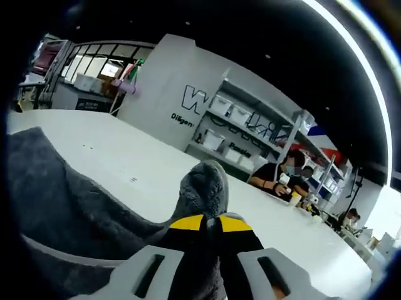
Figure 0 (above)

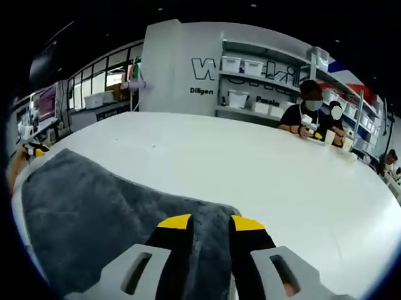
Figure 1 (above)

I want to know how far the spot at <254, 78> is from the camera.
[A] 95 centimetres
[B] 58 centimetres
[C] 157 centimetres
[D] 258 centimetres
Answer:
C
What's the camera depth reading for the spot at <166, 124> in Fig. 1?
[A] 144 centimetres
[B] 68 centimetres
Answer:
B
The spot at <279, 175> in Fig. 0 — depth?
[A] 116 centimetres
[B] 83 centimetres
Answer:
A
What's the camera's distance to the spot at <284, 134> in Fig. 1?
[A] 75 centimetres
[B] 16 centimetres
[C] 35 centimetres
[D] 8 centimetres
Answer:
A
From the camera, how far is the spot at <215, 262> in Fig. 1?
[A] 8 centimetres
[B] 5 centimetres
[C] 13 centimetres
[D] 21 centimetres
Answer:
C
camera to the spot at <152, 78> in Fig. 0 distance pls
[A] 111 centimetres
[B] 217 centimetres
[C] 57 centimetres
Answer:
B
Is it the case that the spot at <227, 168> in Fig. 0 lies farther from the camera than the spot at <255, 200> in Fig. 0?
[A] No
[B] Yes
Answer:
B
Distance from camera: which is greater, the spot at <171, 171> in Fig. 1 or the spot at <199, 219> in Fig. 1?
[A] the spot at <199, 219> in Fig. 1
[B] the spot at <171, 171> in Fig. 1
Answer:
B
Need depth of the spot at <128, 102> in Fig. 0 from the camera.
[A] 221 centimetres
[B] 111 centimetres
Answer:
A
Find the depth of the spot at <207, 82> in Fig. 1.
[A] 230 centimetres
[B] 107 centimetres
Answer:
A
